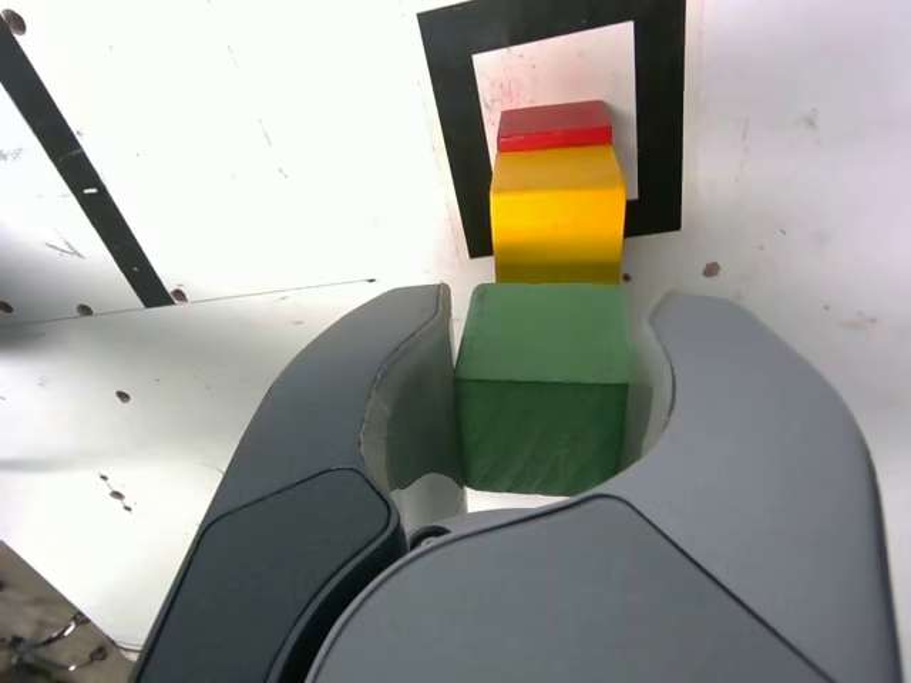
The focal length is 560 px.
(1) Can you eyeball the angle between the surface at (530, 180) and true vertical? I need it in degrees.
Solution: About 1°.
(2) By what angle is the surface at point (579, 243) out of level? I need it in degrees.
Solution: About 2°.
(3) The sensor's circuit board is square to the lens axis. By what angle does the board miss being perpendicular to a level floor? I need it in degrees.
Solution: About 53°.
